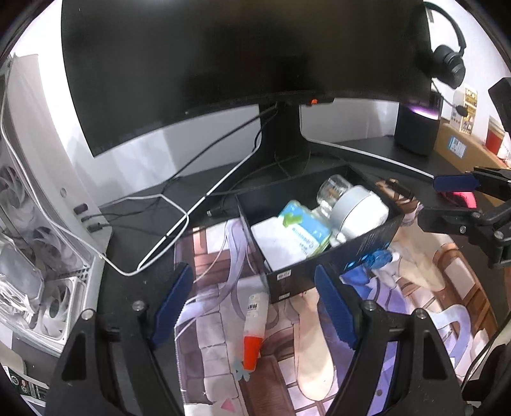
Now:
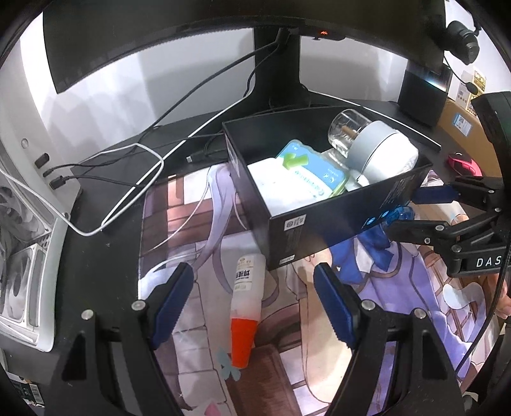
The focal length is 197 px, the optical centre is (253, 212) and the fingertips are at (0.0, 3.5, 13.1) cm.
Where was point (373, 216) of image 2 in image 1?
[352, 261]
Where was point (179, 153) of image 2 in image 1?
[200, 208]
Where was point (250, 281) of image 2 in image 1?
[257, 311]
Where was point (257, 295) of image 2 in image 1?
[263, 321]
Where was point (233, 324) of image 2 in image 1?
[245, 340]
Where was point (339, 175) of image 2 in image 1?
[325, 231]
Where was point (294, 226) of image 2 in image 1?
[284, 277]
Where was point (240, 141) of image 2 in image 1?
[247, 205]
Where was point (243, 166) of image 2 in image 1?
[248, 229]
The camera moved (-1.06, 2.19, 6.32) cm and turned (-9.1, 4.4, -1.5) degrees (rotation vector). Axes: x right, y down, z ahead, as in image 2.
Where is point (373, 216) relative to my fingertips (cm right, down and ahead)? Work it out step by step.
In image 1: (352, 261)
Lens distortion: too large to triangulate
Depth ≈ 15.2 cm
Right of the camera ≈ 10.6 cm
Down from the camera ≈ 0.4 cm
Offset = (right, down, depth) - fingertips = (10.6, 0.4, 15.2) - (0.0, 3.5, 13.1) = (10.6, -3.1, 2.1) cm
Between the fingers? no
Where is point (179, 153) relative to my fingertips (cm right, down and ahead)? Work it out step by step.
In image 1: (200, 208)
Lens distortion: too large to triangulate
Depth ≈ 25.3 cm
Right of the camera ≈ -10.5 cm
Down from the camera ≈ -8.3 cm
Offset = (right, down, depth) - fingertips = (-10.5, -8.3, 25.3) - (0.0, 3.5, 13.1) = (-10.5, -11.8, 12.2) cm
Between the fingers? no
